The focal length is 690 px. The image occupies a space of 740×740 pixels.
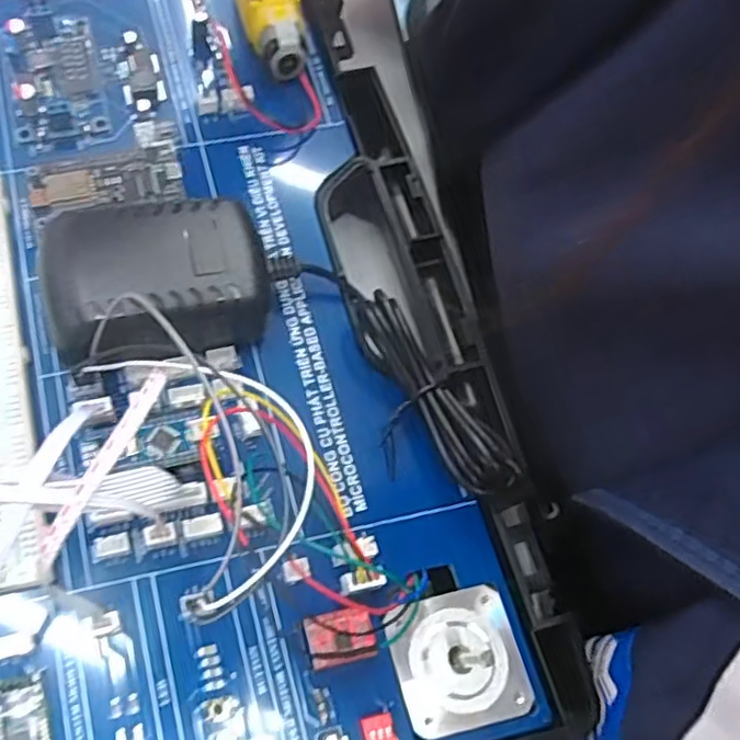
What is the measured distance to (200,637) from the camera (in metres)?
0.21

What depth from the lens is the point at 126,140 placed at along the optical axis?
0.952 ft

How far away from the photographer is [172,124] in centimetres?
29.4

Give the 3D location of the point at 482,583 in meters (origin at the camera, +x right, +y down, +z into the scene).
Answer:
(0.036, 0.074, 0.243)

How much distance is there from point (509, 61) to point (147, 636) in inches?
8.91

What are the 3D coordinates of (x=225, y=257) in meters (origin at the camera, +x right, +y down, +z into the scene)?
(-0.052, -0.039, 0.235)

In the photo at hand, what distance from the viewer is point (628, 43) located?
223 millimetres

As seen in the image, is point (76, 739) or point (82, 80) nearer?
point (76, 739)

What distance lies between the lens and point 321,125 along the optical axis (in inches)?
12.15

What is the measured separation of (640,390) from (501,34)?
125 mm

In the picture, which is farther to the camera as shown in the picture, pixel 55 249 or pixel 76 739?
pixel 55 249

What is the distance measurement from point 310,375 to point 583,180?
11.0cm

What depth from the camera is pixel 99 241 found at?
0.737 ft

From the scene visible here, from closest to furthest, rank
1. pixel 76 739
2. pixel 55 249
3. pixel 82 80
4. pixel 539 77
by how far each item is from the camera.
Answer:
pixel 76 739
pixel 55 249
pixel 539 77
pixel 82 80

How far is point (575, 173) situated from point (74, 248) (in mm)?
164

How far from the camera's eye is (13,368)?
22.6 centimetres

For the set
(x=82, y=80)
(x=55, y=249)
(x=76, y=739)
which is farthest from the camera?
(x=82, y=80)

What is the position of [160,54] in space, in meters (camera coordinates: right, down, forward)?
(-0.096, -0.140, 0.304)

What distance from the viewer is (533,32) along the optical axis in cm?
24.0

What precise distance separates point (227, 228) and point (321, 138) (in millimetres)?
90

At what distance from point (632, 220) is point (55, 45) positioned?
0.25 m

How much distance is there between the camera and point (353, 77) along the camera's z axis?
32.2cm
